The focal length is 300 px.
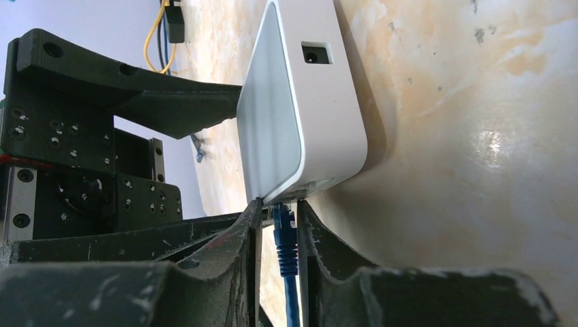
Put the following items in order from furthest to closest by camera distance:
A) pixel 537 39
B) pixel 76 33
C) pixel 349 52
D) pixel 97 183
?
pixel 76 33 → pixel 97 183 → pixel 349 52 → pixel 537 39

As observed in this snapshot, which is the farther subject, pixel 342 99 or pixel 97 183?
pixel 97 183

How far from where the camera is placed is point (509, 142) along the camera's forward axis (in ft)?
0.212

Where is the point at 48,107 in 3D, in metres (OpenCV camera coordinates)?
(-0.116, -0.028, 0.140)

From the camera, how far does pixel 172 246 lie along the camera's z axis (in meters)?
0.139

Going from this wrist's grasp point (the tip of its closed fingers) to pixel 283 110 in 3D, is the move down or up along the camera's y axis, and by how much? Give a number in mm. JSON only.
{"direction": "up", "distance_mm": 39}

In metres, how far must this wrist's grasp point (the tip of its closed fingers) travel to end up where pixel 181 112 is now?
0.090

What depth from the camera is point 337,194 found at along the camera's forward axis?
0.450 feet

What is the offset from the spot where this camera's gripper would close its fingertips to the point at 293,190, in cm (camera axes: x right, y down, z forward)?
(0.5, -1.1, -4.1)

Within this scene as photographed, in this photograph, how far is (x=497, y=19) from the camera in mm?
62

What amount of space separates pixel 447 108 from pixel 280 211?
0.083 metres

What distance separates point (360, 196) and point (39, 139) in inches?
5.74

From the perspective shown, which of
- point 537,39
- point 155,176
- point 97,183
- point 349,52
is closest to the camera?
point 537,39

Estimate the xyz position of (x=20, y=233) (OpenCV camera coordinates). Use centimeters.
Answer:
(-11.4, 2.9, 12.3)

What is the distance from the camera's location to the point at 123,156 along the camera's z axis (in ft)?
0.632

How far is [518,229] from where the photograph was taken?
0.066 meters

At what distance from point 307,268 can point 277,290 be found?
19.9 cm

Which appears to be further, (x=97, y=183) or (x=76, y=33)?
(x=76, y=33)

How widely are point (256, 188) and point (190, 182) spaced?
713 millimetres

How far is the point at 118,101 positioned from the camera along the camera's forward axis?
0.531 feet

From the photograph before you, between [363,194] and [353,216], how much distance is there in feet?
0.047

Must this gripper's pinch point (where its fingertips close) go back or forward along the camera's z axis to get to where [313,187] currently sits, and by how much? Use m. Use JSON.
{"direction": "back", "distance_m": 0.045}

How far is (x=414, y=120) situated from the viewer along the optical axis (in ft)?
0.290

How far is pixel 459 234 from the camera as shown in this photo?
0.081 metres

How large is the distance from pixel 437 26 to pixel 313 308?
0.079m

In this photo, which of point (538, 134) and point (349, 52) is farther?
point (349, 52)

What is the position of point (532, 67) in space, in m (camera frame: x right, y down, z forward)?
(0.049, -0.020, 0.058)
